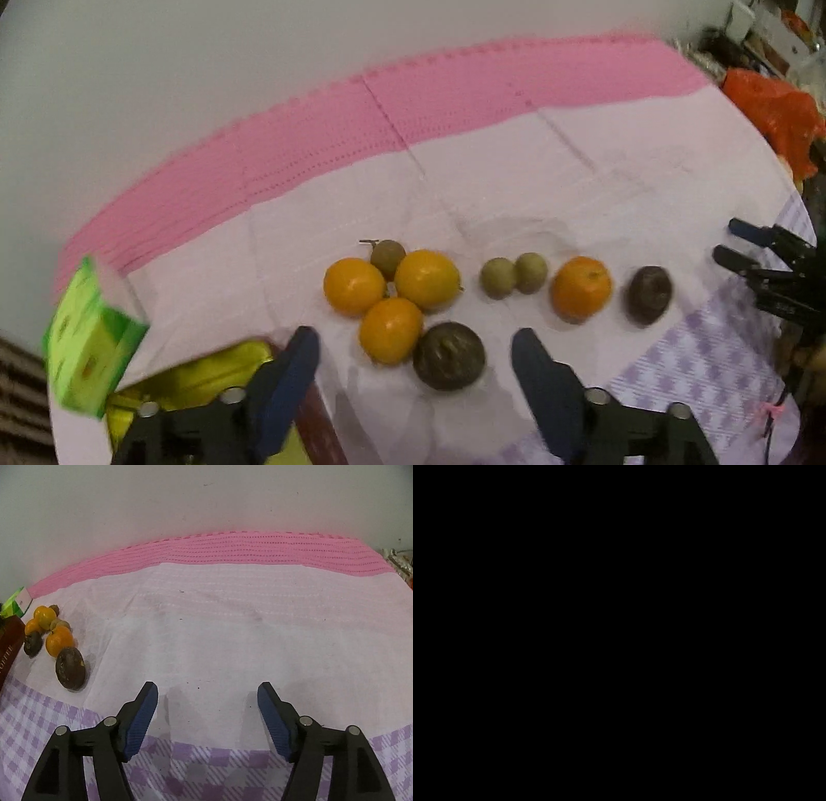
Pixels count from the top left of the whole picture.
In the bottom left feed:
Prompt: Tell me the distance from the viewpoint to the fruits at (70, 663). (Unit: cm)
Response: 12.9 centimeters.

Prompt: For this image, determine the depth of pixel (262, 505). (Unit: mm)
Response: 300 millimeters.

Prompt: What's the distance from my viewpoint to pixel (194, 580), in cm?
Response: 22.7 centimeters.

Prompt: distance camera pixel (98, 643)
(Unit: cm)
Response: 17.5 centimeters.

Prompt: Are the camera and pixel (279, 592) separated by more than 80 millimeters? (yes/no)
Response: Yes.

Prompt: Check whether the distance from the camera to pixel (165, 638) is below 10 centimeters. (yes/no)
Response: No.

